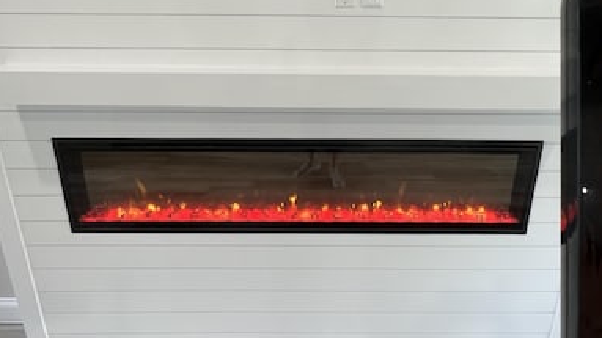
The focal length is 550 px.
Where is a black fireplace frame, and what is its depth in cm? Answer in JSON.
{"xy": [491, 146], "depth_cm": 193.4}
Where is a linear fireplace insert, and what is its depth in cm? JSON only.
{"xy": [299, 186], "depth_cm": 205.5}
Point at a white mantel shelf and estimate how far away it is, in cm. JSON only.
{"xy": [274, 91], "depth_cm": 176.3}
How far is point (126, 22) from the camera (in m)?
1.783
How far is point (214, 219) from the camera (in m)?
2.083
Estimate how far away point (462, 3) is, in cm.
176.1
